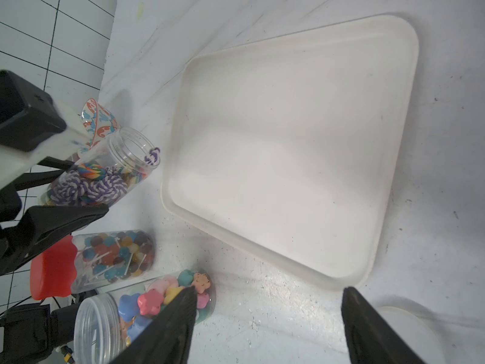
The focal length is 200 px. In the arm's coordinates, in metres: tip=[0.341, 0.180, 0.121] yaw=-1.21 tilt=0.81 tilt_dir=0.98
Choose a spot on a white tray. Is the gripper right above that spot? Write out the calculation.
White tray: pixel (284, 141)
Going straight down, the gripper lands at: (330, 260)
Error right in the picture ≈ -0.042 m
Error up in the picture ≈ 0.111 m
Picture right, in the arm's axes = (cos(yaw), sin(yaw)) = (cos(-1.21), sin(-1.21)) = (0.353, -0.936)
Picture up, in the arm's axes = (-sin(yaw), cos(yaw)) = (0.936, 0.353)
Move = error right × picture right + error up × picture up = -0.042 × (0.353, -0.936) + 0.111 × (0.936, 0.353) = (0.089, 0.078) m
New position = tip + move = (0.341, 0.180) + (0.089, 0.078) = (0.430, 0.258) m
Distance to move = √(0.089² + 0.078²) = 0.118 m
Lined up (within 0.02 m)? 0.118 ≥ 0.02, so no
